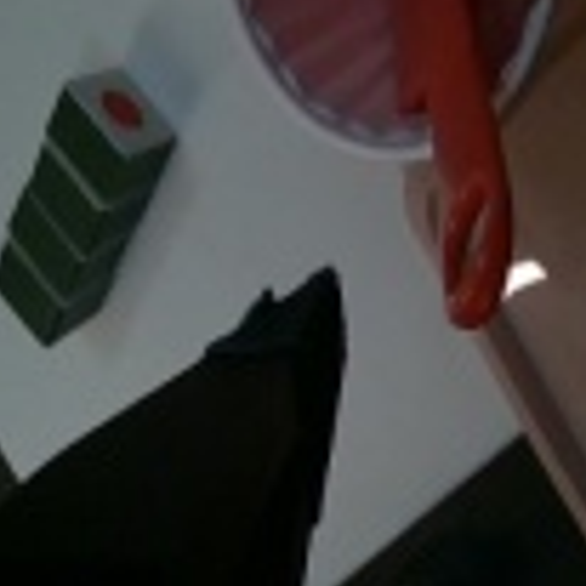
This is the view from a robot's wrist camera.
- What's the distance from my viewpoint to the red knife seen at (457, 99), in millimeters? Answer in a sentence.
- It's about 203 mm away.
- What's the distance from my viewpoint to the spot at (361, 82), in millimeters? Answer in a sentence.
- It's about 276 mm away.
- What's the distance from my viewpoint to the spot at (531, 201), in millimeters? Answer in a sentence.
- It's about 343 mm away.
